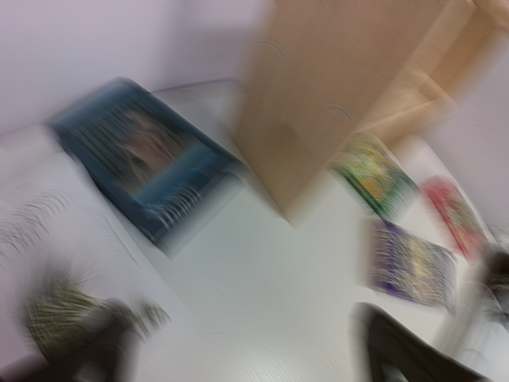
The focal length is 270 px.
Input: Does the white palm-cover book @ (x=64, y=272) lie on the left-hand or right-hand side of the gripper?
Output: Left.
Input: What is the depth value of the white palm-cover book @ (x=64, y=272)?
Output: 10.0 inches.
